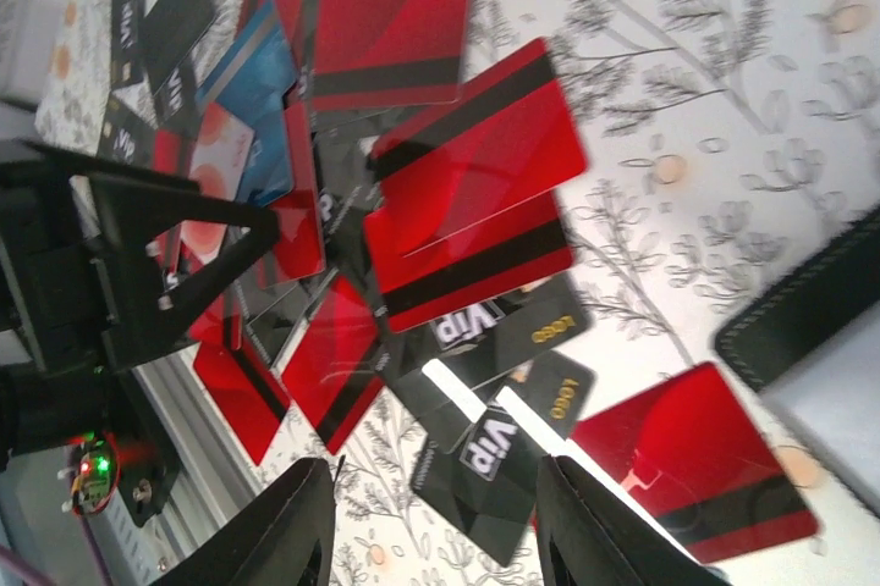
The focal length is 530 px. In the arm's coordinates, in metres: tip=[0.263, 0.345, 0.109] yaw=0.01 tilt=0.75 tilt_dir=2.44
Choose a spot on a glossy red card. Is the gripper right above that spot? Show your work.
Glossy red card: pixel (675, 442)
Spot straight below the gripper: (615, 401)
Offset right in the picture ≈ 0.018 m
Offset up in the picture ≈ -0.011 m
Picture right, in the arm's axes = (cos(yaw), sin(yaw)) = (cos(0.01), sin(0.01)) = (1.000, 0.010)
Picture up, in the arm's axes = (-sin(yaw), cos(yaw)) = (-0.010, 1.000)
Move = offset right * picture right + offset up * picture up = 0.018 * (1.000, 0.010) + (-0.011) * (-0.010, 1.000) = (0.018, -0.011) m
Goal = tip + move = (0.263, 0.345) + (0.018, -0.011) = (0.281, 0.334) m
Distance to move = sqrt(0.018^2 + (-0.011)^2) = 0.021 m
Lined up (within 0.02 m)? 0.021 >= 0.02, so no
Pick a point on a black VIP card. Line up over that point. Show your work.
Black VIP card: pixel (128, 43)
Spot straight below the gripper: (615, 401)
Offset right in the picture ≈ -0.335 m
Offset up in the picture ≈ 0.223 m
Picture right, in the arm's axes = (cos(yaw), sin(yaw)) = (cos(0.01), sin(0.01)) = (1.000, 0.010)
Picture up, in the arm's axes = (-sin(yaw), cos(yaw)) = (-0.010, 1.000)
Move = offset right * picture right + offset up * picture up = -0.335 * (1.000, 0.010) + 0.223 * (-0.010, 1.000) = (-0.337, 0.220) m
Goal = tip + move = (0.263, 0.345) + (-0.337, 0.220) = (-0.074, 0.565) m
Distance to move = sqrt((-0.337)^2 + 0.220^2) = 0.402 m
Lined up to begin with (within 0.02 m)? 0.402 >= 0.02, so no
